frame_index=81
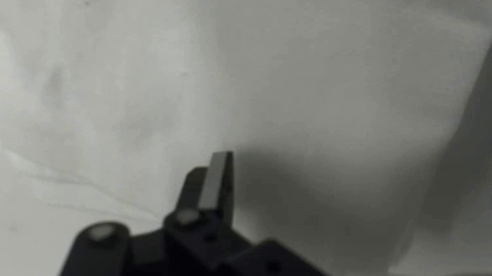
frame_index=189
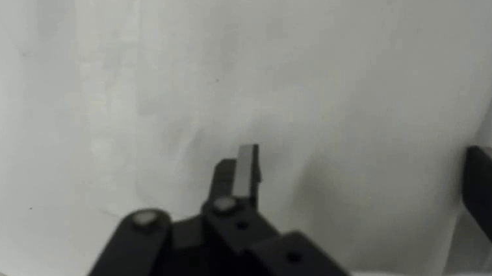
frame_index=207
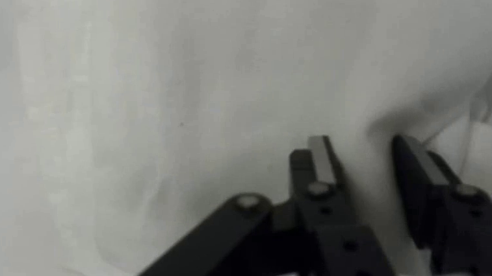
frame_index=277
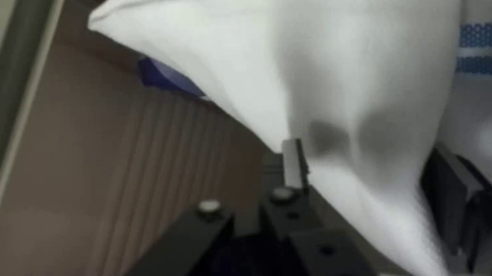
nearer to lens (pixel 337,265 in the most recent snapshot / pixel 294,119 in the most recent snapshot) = pixel 337,265 in the most recent snapshot
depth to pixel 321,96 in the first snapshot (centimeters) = 13.6
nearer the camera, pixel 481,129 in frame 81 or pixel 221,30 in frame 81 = pixel 221,30 in frame 81
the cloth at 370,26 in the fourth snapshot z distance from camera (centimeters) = 14.8
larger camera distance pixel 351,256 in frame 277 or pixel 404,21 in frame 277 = pixel 404,21 in frame 277
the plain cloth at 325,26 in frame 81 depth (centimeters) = 12.9
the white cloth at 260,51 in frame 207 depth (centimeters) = 17.0
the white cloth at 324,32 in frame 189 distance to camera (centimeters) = 17.3
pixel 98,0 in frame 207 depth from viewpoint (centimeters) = 18.0
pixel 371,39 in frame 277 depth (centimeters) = 14.9
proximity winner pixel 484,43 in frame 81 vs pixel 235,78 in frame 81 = pixel 484,43 in frame 81
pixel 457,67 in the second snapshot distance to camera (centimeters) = 16.4
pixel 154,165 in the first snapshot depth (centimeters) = 16.5
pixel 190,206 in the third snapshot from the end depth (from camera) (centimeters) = 21.7
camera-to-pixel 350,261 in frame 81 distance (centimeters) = 15.6
